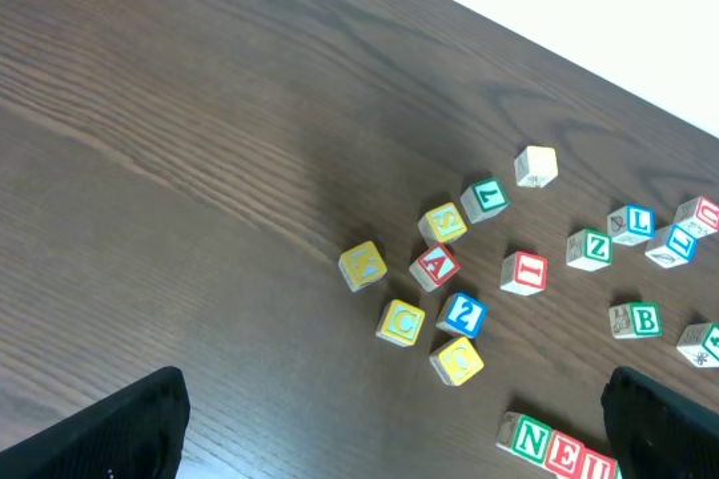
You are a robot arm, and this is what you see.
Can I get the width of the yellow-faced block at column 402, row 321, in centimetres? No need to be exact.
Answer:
3
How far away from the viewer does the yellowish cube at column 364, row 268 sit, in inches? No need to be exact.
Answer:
14
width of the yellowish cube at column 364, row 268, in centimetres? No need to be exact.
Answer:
3
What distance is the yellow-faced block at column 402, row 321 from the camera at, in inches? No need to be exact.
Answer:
14
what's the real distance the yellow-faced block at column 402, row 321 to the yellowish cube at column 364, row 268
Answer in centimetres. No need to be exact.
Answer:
5
